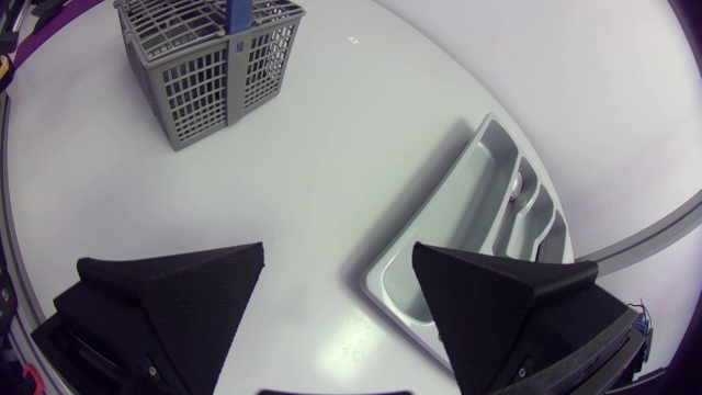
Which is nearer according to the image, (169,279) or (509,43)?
(169,279)

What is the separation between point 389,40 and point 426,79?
0.12 metres

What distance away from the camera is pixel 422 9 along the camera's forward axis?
0.51 m

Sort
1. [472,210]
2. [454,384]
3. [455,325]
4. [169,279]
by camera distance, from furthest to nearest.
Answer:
[472,210] > [454,384] > [455,325] > [169,279]

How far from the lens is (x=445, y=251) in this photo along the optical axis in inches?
3.08

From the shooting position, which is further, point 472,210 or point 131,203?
point 472,210

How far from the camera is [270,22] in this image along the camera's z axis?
165 millimetres

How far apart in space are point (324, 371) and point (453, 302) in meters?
0.17

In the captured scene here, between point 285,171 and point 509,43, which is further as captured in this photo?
point 509,43

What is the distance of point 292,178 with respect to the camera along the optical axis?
248 millimetres

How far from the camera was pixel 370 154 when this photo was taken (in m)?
0.29

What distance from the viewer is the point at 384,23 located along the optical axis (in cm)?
48.6

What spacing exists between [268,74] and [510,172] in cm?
35.3

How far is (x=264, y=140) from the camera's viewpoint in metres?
0.26

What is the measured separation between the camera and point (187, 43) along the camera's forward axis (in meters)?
0.12

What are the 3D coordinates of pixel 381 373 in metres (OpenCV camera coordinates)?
(0.039, 0.183, 0.189)

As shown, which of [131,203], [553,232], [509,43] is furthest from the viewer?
[509,43]

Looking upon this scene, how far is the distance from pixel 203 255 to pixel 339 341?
18.0cm

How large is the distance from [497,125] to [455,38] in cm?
32.4

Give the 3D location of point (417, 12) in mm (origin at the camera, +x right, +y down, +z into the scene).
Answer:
(203, -457, 524)

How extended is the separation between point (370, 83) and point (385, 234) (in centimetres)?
22.9

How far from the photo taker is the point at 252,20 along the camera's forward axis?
5.95 inches

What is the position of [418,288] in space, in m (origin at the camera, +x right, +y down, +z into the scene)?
(0.082, 0.110, 0.241)
